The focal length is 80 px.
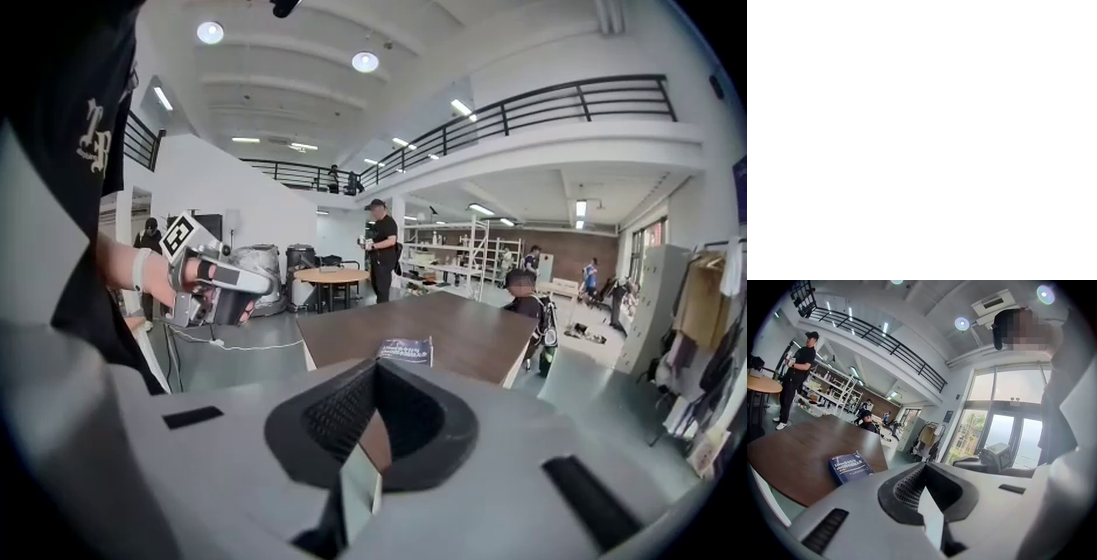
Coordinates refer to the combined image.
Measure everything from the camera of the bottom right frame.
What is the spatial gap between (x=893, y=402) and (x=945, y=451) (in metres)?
5.032

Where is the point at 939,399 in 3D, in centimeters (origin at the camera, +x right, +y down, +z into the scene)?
(70.7, -92.5, 344.8)

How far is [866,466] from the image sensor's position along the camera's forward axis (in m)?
0.376

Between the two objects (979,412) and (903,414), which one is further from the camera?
(903,414)

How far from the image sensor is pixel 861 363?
8.862 feet

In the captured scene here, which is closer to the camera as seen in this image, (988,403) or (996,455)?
(996,455)

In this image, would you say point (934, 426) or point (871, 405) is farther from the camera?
point (871, 405)

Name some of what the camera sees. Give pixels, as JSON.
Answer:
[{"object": "book", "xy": [850, 466]}]

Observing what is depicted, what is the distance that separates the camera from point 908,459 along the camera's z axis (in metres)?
2.866

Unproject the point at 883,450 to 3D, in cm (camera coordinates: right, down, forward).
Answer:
(-144.5, 108.2, 278.3)

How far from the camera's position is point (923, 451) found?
3.014m

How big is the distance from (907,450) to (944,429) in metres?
1.933

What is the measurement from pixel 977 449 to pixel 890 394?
5071 millimetres

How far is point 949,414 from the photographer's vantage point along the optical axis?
9.529ft

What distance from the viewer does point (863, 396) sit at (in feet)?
17.163

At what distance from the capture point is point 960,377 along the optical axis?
10.652 feet

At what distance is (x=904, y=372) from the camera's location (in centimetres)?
252.6

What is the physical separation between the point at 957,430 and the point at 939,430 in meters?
0.666
